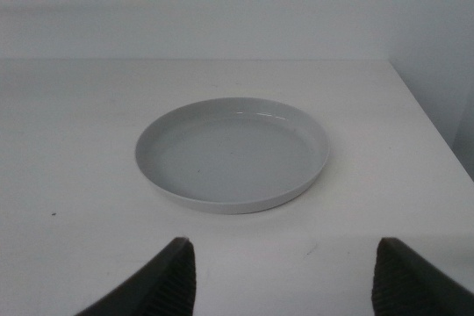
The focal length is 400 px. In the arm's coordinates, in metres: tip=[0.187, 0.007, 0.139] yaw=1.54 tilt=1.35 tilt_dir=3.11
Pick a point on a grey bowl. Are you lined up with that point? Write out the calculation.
Grey bowl: at (233, 154)
Going straight down, the gripper lands: below the image
Gap right in the image ≈ -0.040 m
Gap up in the image ≈ 0.263 m
Image right, in the arm's axes = (cos(yaw), sin(yaw)) = (cos(1.54), sin(1.54)) = (0.031, 1.000)
Image up, in the arm's axes = (-sin(yaw), cos(yaw)) = (-1.000, 0.031)
Move = gap right × image right + gap up × image up = -0.040 × (0.031, 1.000) + 0.263 × (-1.000, 0.031) = (-0.264, -0.032) m
Target = tip + move = (0.187, 0.007) + (-0.264, -0.032) = (-0.077, -0.025) m
Distance to move = √((-0.264)² + (-0.032)²) = 0.266 m
Lined up (within 0.02 m)? 0.266 ≥ 0.02, so no
